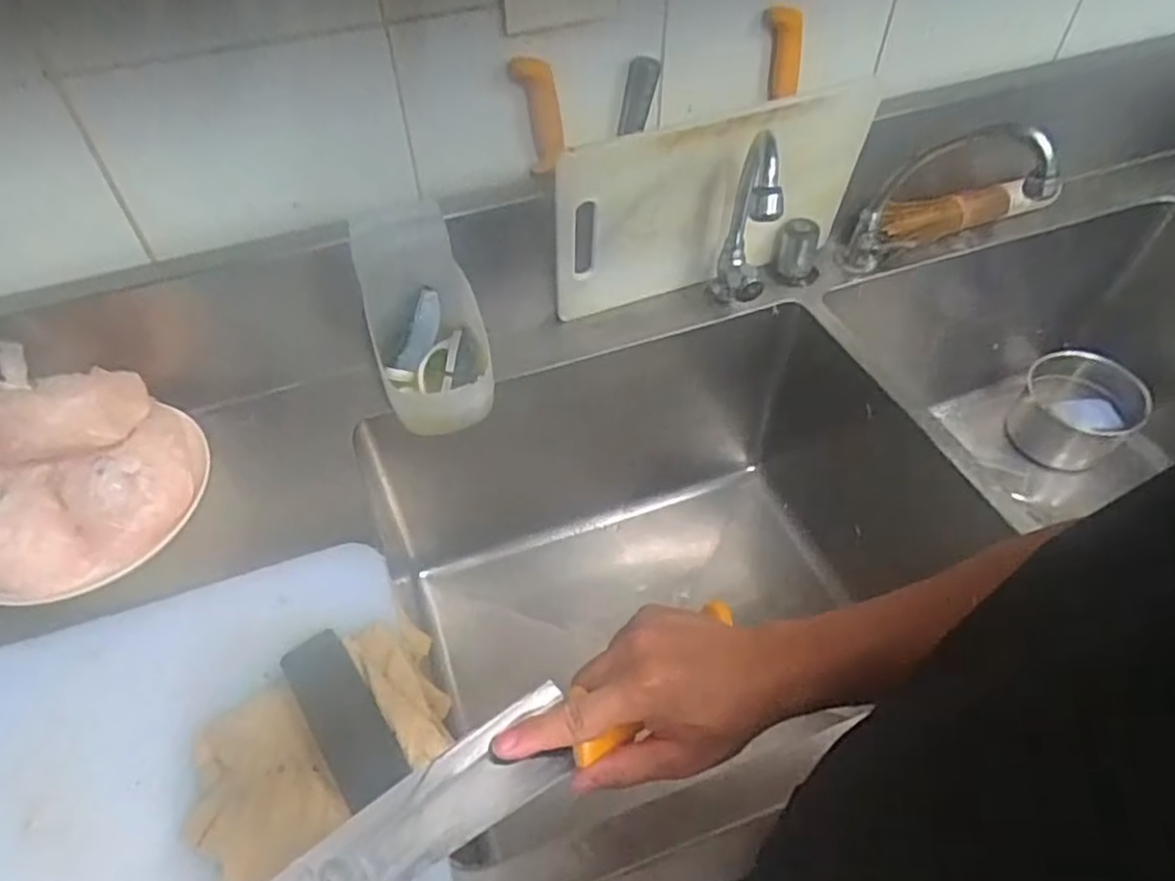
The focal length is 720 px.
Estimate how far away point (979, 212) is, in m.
0.958
